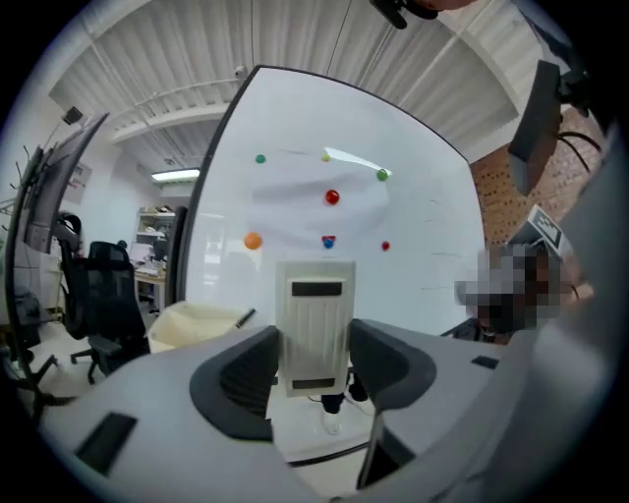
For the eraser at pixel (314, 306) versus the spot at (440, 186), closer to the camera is the eraser at pixel (314, 306).
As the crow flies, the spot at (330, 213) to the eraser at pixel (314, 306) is 0.271m.
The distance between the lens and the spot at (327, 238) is 0.331m.
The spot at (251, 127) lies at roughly 0.307m from the camera.
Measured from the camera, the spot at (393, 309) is 0.367m away.
